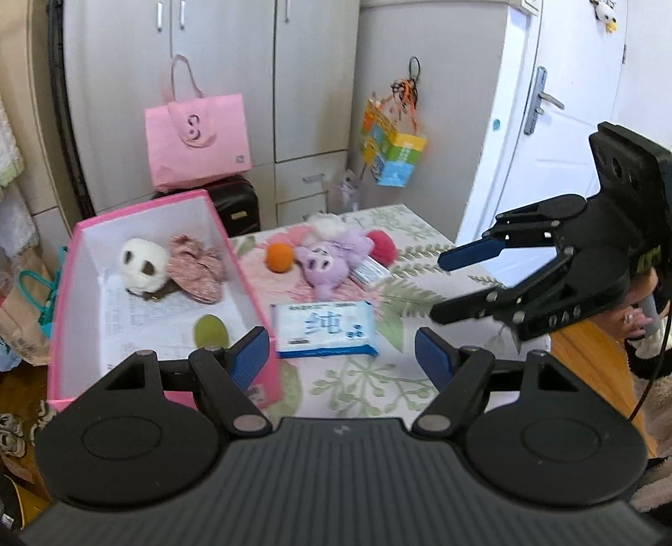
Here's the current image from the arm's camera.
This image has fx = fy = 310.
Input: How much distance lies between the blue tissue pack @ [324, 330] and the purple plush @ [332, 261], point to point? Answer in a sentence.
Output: Between the blue tissue pack @ [324, 330] and the purple plush @ [332, 261], the distance is 10.6 centimetres.
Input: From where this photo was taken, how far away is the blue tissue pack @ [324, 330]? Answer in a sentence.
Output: The picture puts the blue tissue pack @ [324, 330] at a depth of 35.1 centimetres.
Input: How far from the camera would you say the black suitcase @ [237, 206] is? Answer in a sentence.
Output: The scene depth at the black suitcase @ [237, 206] is 91.0 centimetres.
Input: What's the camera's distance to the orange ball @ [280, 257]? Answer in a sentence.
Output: The orange ball @ [280, 257] lies at roughly 43.9 centimetres from the camera.
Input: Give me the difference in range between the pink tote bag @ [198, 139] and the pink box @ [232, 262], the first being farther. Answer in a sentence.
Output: The pink tote bag @ [198, 139] sits deeper in the scene than the pink box @ [232, 262], by 51.5 centimetres.
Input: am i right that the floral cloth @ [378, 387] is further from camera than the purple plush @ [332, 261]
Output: nope
